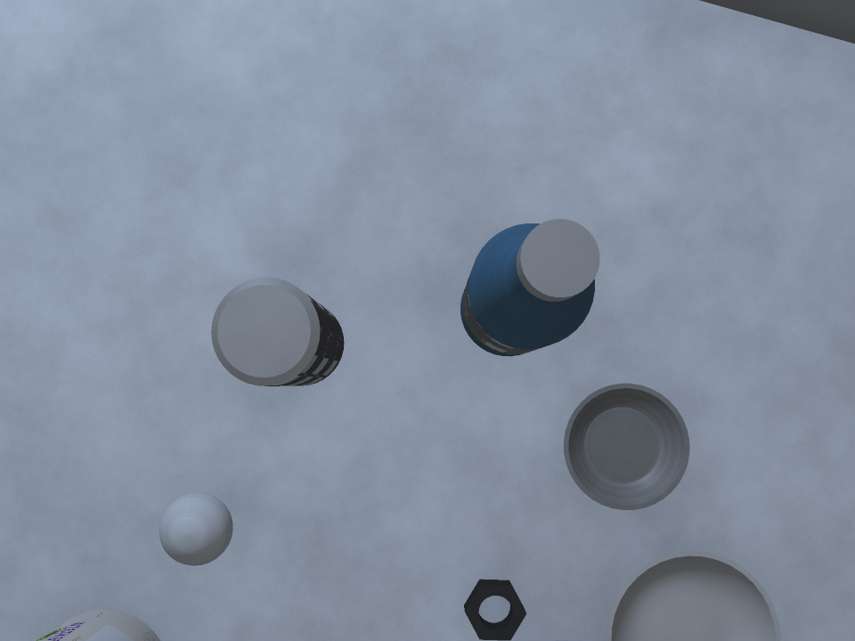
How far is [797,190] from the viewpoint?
580 millimetres

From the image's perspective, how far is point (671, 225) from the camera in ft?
1.897

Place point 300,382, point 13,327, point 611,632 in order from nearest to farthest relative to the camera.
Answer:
point 300,382, point 611,632, point 13,327

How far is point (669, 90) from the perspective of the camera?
1.918 feet

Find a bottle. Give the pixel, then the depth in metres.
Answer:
[530, 287], 0.349 metres

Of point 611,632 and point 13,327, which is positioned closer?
point 611,632

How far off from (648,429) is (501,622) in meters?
0.149

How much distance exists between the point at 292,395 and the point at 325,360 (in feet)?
0.283

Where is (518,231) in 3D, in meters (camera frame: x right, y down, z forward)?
(0.042, -0.041, 0.424)

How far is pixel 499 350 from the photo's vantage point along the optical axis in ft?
1.692

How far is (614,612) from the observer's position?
537 mm

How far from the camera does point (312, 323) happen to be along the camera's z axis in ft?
1.447

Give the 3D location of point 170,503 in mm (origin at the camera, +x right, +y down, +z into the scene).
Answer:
(-160, 114, 567)

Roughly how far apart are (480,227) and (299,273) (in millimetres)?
118

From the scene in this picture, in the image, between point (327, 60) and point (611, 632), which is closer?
point (611, 632)

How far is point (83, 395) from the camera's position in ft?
1.875

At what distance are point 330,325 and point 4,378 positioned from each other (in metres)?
0.227

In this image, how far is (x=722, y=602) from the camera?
0.557 m

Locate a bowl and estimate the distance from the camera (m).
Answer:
(626,446), 0.565 m
